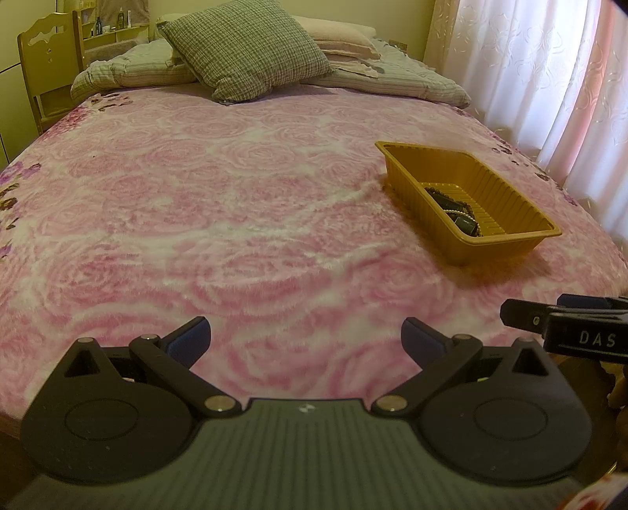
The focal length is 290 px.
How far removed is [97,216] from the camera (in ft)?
1.010

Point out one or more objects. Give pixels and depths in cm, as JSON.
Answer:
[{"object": "bedspread", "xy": [196, 204], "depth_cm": 35.6}, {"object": "jewelry", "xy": [459, 212], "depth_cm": 32.7}]

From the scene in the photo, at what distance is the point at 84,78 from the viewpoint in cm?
68.5

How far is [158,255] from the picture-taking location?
273 mm

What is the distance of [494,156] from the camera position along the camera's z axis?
68.7 centimetres

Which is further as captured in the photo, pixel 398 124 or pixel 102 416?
pixel 398 124

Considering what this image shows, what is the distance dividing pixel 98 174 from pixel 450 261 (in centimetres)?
53.8

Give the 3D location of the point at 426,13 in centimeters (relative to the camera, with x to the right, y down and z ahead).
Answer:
(99.4, -196.0, 169.0)

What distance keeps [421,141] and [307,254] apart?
54.6cm

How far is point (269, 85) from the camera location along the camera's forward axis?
29.01 inches

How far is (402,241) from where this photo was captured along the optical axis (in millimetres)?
346

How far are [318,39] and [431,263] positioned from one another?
934mm

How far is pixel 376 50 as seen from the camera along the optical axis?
89.9 centimetres

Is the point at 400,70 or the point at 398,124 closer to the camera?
the point at 398,124

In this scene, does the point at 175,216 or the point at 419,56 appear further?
the point at 419,56

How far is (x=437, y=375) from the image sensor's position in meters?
0.069

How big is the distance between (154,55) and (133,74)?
13.1 centimetres

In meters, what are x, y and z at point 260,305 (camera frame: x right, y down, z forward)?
(-0.040, 0.048, 0.242)
